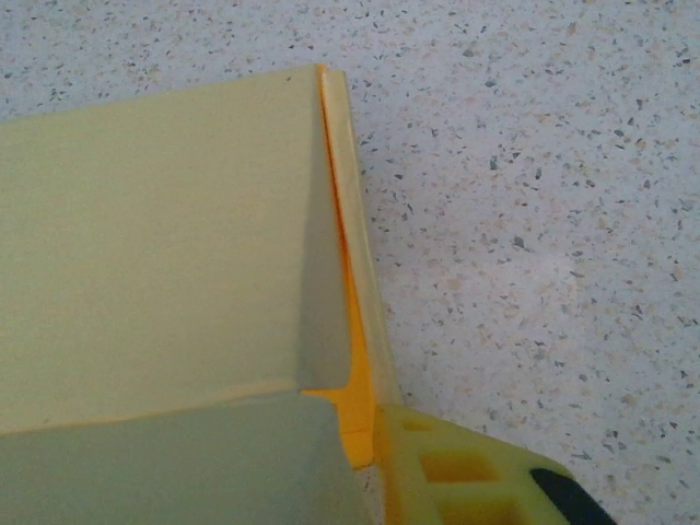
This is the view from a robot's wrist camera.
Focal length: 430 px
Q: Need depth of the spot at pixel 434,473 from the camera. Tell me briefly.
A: Depth: 2.9 in.
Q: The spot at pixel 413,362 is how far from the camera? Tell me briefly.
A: Roughly 5.4 in from the viewpoint.
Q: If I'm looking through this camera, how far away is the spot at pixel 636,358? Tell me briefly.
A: 5.2 in or so.
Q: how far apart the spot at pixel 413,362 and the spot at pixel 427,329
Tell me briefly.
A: Approximately 0.5 in.
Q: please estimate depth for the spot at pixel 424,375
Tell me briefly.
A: Depth: 5.4 in.
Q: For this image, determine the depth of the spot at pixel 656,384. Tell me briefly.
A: 5.1 in, roughly.
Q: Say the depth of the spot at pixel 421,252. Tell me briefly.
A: I'd estimate 5.9 in.
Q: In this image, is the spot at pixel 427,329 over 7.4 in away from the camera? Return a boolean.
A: false
